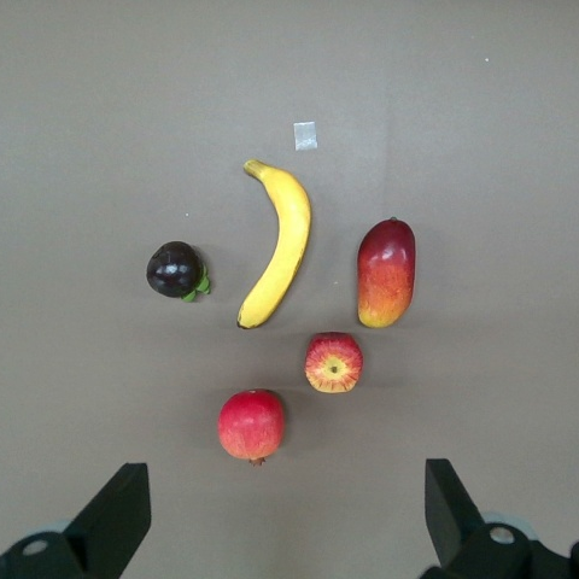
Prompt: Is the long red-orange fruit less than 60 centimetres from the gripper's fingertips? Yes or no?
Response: Yes.

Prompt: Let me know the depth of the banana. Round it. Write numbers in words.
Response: Fifty-one centimetres.

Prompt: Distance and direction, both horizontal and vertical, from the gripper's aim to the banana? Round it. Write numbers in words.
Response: Left by three centimetres, up by fourteen centimetres.

